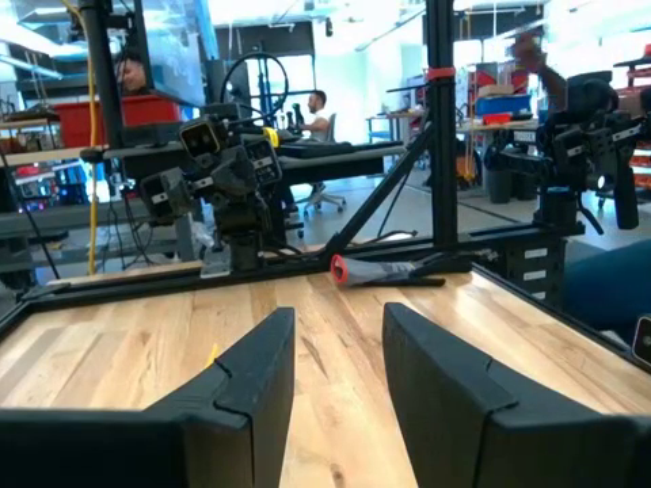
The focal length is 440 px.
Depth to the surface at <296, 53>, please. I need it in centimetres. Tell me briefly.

Measured from the camera, the surface at <296, 53> is 505.1 cm away.

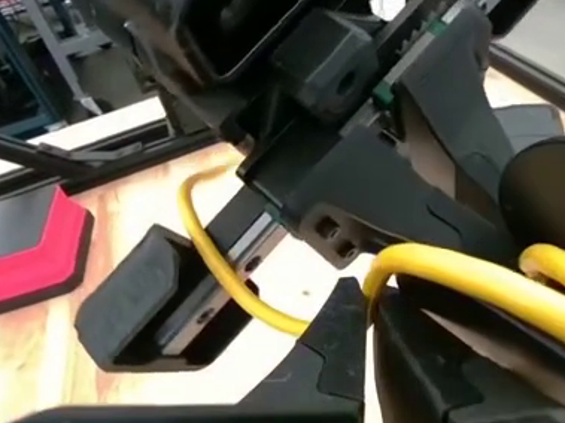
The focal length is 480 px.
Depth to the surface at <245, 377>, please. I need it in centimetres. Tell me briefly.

Measured from the camera, the surface at <245, 377> is 34.3 cm away.

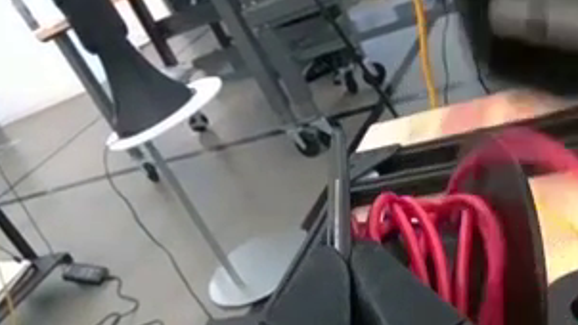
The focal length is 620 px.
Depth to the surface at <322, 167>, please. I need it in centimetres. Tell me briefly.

Measured from the camera, the surface at <322, 167> is 255.7 cm away.

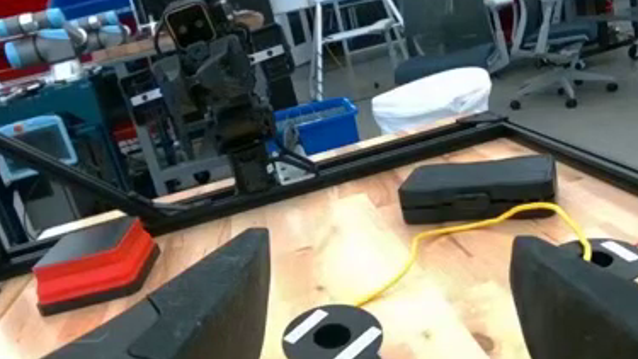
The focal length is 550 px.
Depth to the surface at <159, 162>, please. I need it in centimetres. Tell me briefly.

Measured from the camera, the surface at <159, 162> is 265.2 cm away.

